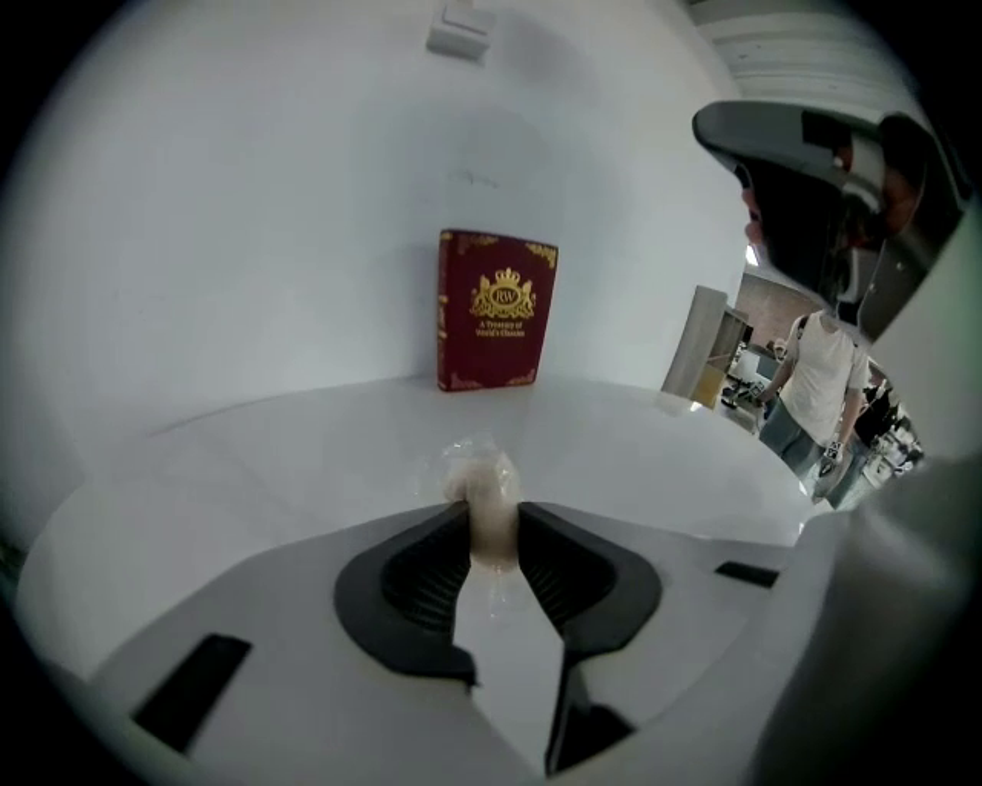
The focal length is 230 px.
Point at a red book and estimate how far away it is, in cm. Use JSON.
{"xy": [496, 280], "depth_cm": 28.5}
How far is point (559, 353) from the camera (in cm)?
50.5
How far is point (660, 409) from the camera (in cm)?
37.4
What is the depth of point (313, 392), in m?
0.300
